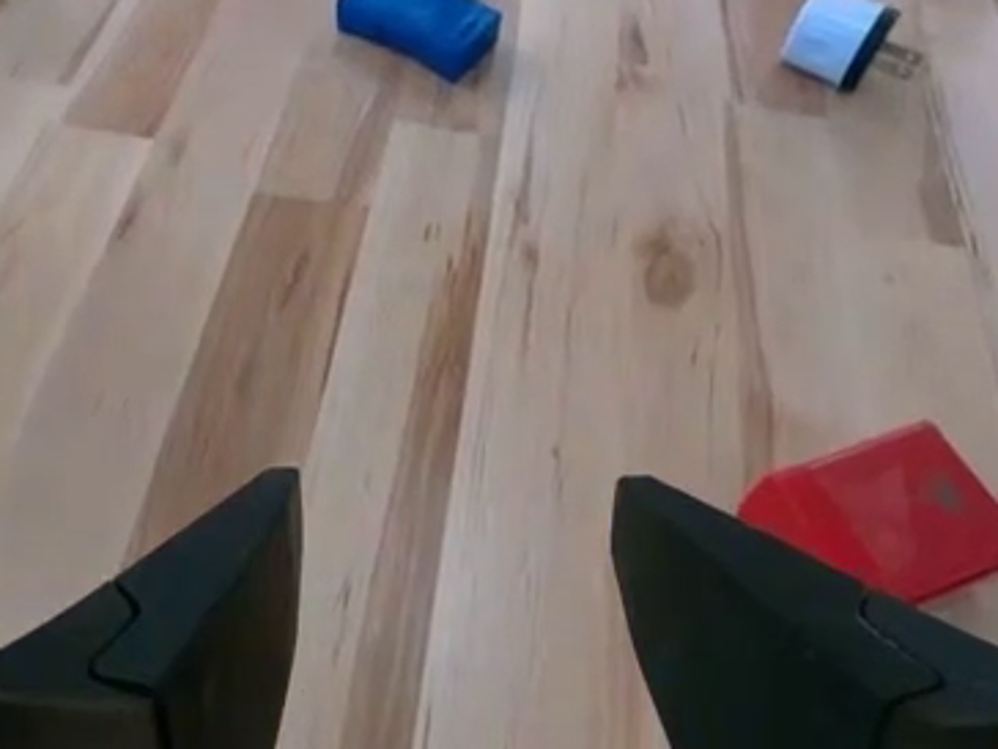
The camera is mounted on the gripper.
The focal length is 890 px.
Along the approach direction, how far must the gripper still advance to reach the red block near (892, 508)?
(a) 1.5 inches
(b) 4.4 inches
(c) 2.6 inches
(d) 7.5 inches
b
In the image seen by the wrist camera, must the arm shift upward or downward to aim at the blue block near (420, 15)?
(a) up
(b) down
a
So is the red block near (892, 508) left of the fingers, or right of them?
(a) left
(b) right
b
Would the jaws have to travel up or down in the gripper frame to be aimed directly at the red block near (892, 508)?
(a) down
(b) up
a
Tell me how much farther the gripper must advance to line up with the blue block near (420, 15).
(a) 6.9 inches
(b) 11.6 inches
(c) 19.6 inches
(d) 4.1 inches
b
